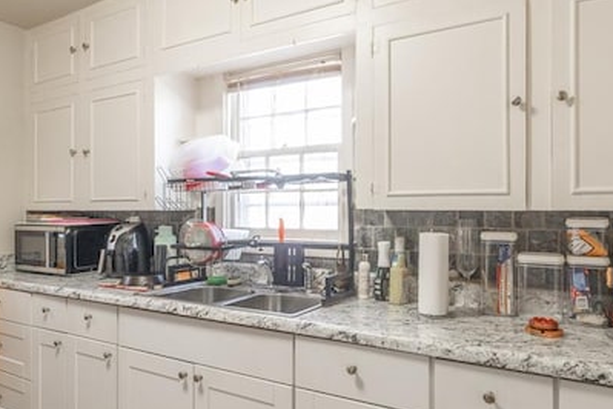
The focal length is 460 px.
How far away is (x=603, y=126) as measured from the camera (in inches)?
56.4

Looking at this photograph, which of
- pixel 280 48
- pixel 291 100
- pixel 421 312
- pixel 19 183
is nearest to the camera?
pixel 421 312

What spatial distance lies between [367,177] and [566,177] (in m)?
0.67

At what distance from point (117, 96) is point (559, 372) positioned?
96.1 inches

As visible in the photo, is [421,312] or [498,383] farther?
[421,312]

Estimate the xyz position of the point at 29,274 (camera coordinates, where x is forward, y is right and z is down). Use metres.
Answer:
(2.72, -1.67, 0.42)

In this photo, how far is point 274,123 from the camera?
2.53m

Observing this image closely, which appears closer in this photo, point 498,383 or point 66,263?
point 498,383

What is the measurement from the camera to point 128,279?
2.22 meters

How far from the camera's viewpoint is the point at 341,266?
2058mm

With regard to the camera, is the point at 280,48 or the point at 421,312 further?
the point at 280,48

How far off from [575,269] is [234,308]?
47.5 inches

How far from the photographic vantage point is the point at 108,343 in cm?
204

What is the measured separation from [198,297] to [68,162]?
136cm

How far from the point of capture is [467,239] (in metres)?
1.85

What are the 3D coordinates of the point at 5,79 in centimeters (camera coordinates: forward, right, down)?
(300, -202, -84)

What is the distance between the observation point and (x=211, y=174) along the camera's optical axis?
2.27m

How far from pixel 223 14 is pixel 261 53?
0.30 m

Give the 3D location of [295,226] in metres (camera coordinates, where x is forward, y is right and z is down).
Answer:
(2.43, -0.06, 0.12)

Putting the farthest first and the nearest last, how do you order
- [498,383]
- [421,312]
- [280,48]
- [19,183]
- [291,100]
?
[19,183], [291,100], [280,48], [421,312], [498,383]

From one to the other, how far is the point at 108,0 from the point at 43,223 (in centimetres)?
137

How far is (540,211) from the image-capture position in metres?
1.64

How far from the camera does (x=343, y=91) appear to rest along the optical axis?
2.26m
